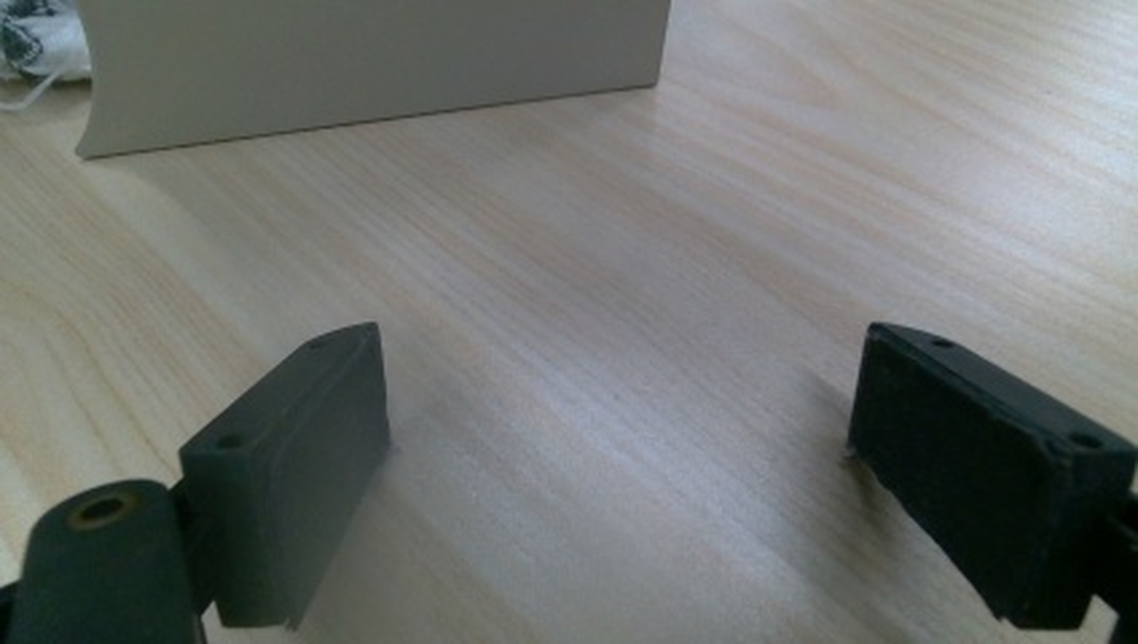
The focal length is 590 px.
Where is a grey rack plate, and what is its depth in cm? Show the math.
Pixel: (363, 60)
Opposite edges: (95, 79), (656, 79)
Span in pixels = 656 − 95 = 561 px
True span ≈ 12.9 cm
Distance = focal length × true span ÷ span in pixels = 590 × 12.9 ÷ 561 = 13.6 cm
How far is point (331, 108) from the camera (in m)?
0.143
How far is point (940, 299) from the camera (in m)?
0.124
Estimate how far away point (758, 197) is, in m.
0.137
